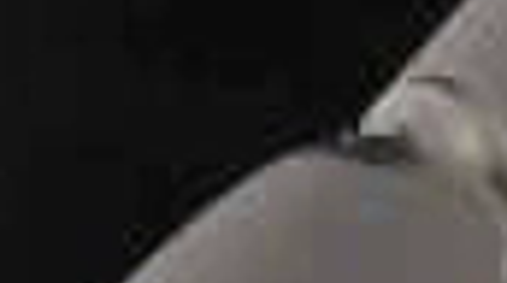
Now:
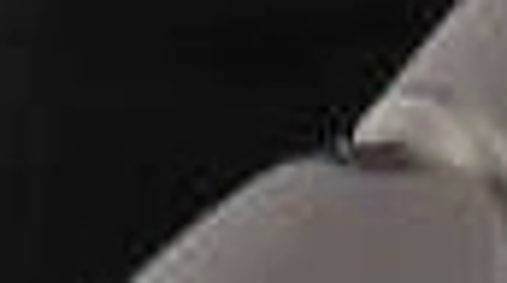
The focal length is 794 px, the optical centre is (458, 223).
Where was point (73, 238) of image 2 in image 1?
[50, 227]
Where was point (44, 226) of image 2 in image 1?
[21, 215]
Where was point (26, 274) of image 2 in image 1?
[3, 263]
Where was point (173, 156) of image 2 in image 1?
[150, 143]
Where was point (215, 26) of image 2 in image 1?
[192, 10]
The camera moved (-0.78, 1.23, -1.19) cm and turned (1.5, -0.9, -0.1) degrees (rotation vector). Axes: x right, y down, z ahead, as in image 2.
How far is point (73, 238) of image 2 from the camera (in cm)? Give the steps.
Same point in image 1: (50, 227)
Lens distortion: too large to triangulate
Depth by eye ≈ 94.5 cm
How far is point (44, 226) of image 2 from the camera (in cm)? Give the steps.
Same point in image 1: (21, 215)
Lens distortion: too large to triangulate
Depth by eye ≈ 96.9 cm
